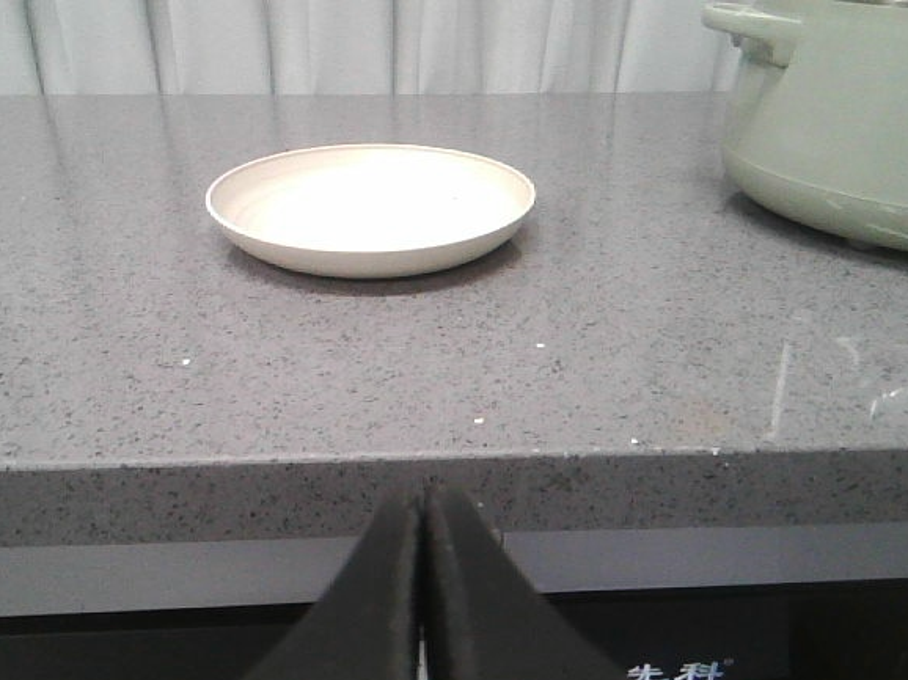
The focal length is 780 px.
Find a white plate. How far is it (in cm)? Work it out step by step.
Location: (347, 211)
Endpoints: (209, 211), (528, 211)
Size in pixels = 528 - 209 = 319 px
Actual size ~ 18.6 cm
Depth = focal length * actual size / size in pixels = 780 * 18.6 / 319 = 45.5 cm
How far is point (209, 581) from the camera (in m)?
0.324
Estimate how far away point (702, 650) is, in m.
0.366
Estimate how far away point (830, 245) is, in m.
0.463
